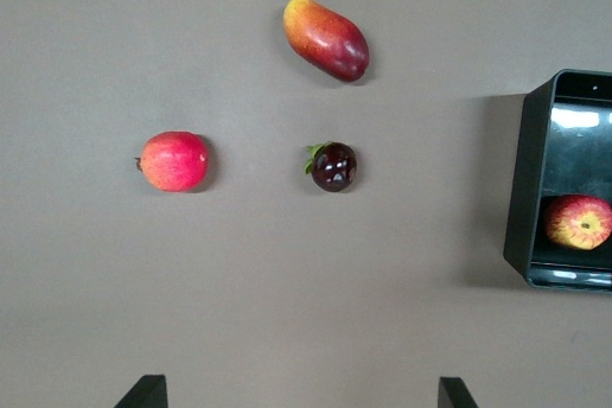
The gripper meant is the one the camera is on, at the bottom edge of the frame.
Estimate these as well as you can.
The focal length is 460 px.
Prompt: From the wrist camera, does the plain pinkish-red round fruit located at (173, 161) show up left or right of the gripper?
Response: left

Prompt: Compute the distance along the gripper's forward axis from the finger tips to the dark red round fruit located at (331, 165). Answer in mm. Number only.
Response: 402

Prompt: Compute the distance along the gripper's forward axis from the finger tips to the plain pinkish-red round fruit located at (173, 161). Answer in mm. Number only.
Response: 391

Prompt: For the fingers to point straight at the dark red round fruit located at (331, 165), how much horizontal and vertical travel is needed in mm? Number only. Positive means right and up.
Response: 10, 101

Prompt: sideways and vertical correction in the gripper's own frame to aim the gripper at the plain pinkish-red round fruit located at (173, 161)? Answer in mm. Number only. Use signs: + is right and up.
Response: -177, 106

